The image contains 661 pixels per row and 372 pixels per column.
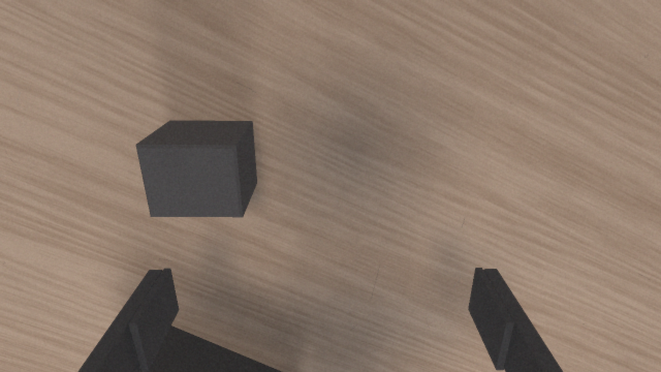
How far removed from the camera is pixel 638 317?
0.225 metres

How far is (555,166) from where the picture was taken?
0.187m

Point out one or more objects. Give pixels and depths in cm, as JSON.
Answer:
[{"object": "block", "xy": [198, 168], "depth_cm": 14.9}]

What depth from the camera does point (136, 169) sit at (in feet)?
0.617

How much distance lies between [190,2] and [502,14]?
125 mm

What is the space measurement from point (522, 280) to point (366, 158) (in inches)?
4.39

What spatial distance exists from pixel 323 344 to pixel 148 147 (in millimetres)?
153

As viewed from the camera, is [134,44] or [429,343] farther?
[429,343]

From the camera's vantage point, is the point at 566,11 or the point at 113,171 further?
the point at 113,171

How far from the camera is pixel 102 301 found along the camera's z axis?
0.220 meters

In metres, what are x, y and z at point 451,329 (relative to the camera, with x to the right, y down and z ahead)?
(0.070, 0.082, 0.229)

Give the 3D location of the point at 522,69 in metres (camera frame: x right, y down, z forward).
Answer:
(0.082, -0.049, 0.169)

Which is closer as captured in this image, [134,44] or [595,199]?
[134,44]

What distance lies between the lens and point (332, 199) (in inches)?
7.65

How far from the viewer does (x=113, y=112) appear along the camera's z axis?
17.7 cm

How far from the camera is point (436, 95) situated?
0.569 ft

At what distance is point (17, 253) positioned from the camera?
0.681ft

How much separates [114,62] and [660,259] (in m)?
0.283
